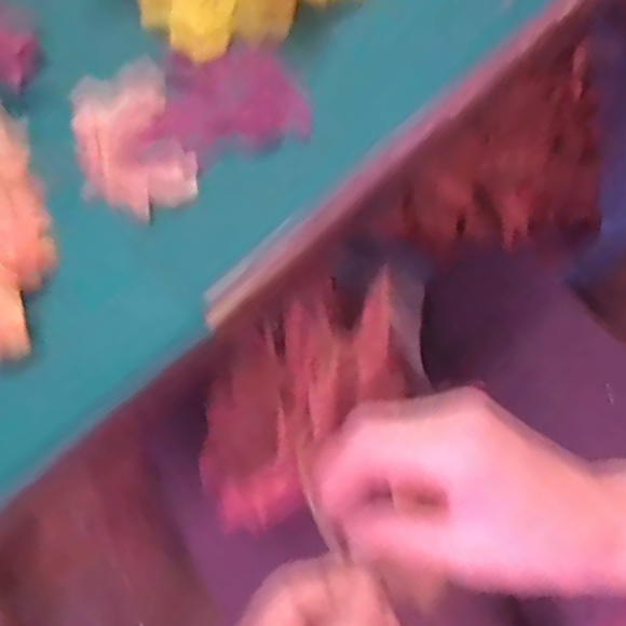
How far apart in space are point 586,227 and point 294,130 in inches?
23.40

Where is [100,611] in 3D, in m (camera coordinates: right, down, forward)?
(-0.279, 0.392, 0.842)

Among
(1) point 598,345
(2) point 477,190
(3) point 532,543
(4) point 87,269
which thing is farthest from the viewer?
(2) point 477,190

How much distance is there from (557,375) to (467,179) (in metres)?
0.326

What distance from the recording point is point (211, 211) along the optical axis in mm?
322

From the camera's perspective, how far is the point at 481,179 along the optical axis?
0.827 meters

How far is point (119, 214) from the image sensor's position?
0.313 meters

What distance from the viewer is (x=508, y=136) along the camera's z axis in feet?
2.609

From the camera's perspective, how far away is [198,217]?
0.320 m

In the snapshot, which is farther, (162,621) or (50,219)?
(162,621)

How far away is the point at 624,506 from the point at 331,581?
14.1 cm

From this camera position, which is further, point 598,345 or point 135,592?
point 135,592

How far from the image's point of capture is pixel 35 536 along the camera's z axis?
80.9 centimetres

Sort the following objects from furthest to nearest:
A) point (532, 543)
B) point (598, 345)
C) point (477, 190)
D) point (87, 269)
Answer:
point (477, 190)
point (598, 345)
point (87, 269)
point (532, 543)

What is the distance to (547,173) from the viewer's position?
798mm

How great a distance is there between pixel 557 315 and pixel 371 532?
37.1 centimetres

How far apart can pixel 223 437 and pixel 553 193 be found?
1.860 ft

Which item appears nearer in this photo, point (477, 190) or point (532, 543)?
point (532, 543)

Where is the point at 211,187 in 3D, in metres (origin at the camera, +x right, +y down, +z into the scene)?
(-0.051, -0.063, 0.321)

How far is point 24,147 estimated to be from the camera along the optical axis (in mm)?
333

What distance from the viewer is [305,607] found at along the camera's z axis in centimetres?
31.3

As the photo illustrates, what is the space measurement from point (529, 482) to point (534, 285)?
363 mm

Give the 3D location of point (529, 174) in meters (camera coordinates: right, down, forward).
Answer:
(0.272, -0.174, 0.806)
